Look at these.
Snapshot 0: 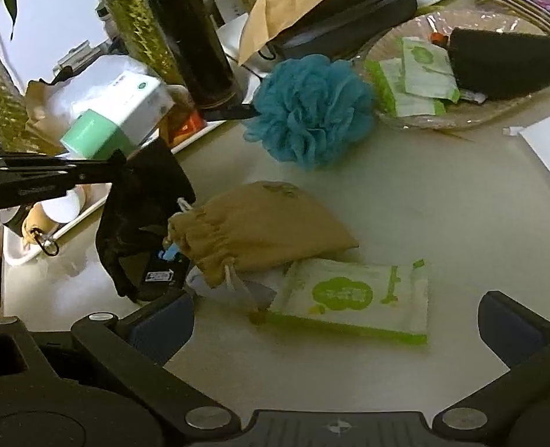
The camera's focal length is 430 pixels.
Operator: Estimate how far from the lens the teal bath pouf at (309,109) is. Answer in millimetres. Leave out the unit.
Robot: 382
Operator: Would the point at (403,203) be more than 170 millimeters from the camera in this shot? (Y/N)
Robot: Y
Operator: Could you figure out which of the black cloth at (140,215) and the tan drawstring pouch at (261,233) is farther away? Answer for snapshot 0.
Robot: black cloth
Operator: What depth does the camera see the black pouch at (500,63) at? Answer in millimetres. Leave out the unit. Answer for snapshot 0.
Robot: 363
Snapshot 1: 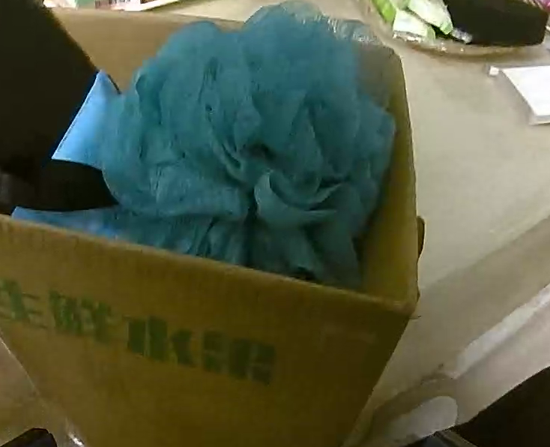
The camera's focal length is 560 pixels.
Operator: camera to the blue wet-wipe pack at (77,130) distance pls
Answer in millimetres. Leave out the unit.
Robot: 236
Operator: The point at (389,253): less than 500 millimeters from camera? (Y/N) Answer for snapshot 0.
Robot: Y
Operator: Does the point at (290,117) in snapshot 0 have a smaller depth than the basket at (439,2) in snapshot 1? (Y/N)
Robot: Y
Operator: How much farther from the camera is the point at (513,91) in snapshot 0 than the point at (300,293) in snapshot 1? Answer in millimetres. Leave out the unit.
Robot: 215
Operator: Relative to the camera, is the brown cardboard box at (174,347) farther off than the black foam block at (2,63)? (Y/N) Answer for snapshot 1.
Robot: N
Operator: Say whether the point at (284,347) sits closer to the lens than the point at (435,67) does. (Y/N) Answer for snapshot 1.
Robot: Y
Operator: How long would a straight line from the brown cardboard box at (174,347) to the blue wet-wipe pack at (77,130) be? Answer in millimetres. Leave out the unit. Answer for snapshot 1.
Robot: 113
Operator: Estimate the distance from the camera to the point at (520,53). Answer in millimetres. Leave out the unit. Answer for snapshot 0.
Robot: 350
